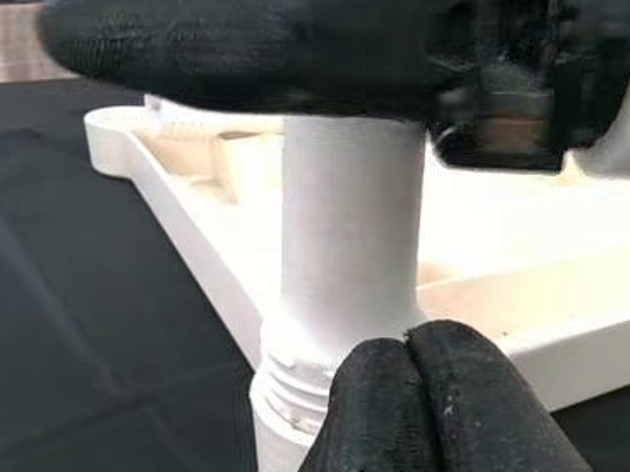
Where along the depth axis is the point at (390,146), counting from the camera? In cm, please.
12.1

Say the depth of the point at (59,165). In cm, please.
37.0

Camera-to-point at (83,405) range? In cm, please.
19.7

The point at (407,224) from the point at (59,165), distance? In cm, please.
28.1

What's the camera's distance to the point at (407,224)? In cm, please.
13.5

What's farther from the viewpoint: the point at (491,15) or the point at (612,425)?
point at (612,425)

